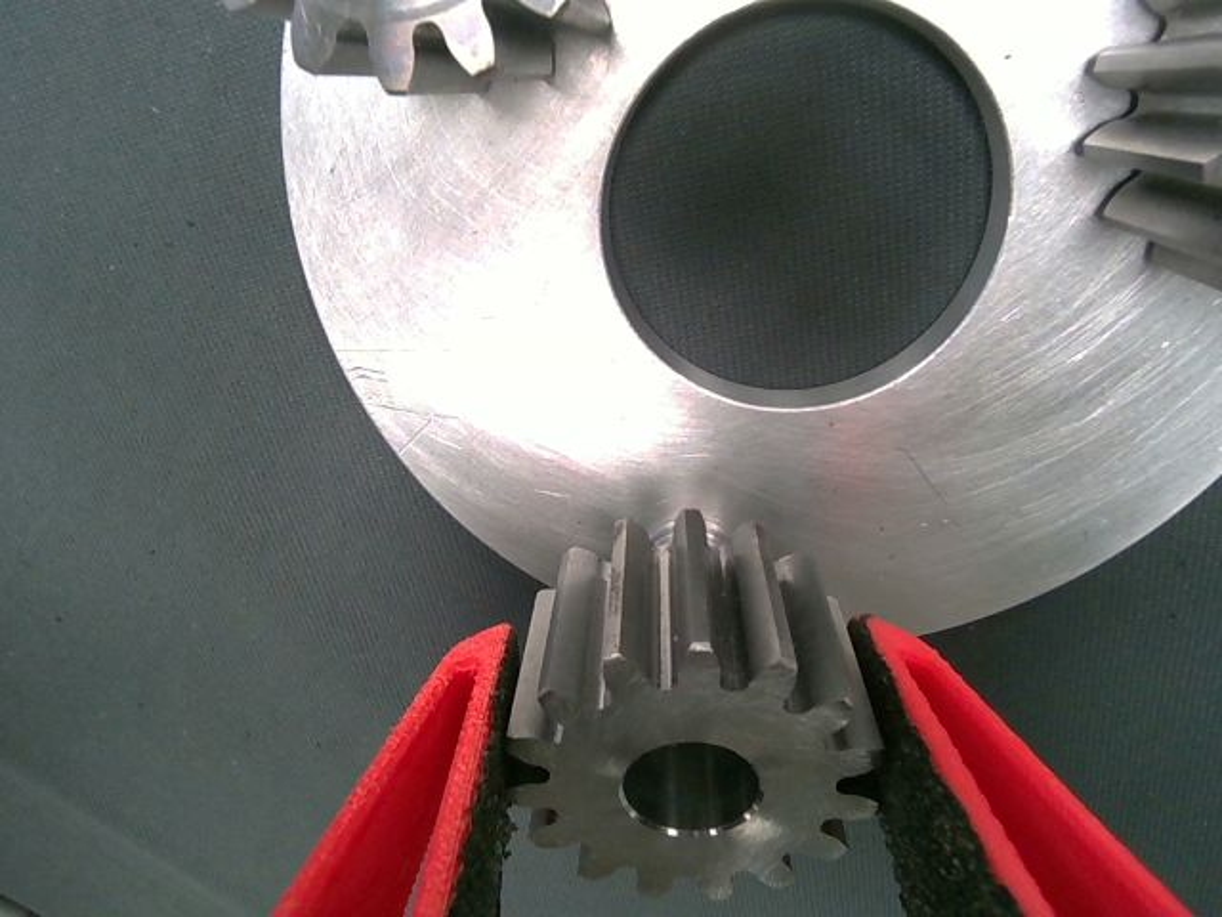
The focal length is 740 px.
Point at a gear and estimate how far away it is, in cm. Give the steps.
Position in the image: (694, 715)
Edges: (518, 693), (870, 713)
Size in pixels = √((870 − 518)² + (713 − 693)²) = 353 px
Actual size ≈ 3.8 cm
Distance = focal length × actual size / size in pixels = 740 × 3.8 / 353 = 8.0 cm
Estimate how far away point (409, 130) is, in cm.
9.3
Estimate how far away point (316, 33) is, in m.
0.063
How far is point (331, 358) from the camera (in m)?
0.116
